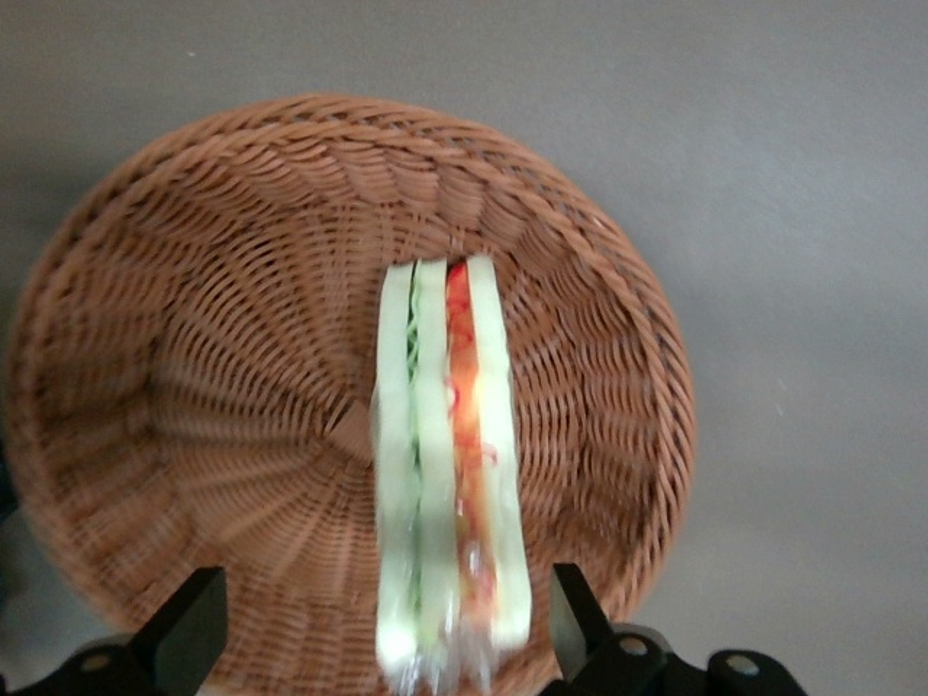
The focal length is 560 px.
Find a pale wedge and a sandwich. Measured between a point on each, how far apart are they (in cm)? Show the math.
Pale wedge: at (442, 464), depth: about 19.5 cm
Sandwich: at (386, 579), depth: about 19.2 cm
Gap across the image: about 4.3 cm
Depth gap = 19.5 - 19.2 = 0.3 cm
Total distance = sqrt(gap across the image^2 + depth gap^2) = sqrt(4.3^2 + 0.3^2) = 4.3 cm
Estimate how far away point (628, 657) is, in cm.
10.1
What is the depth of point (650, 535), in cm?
24.2
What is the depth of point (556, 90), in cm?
24.3
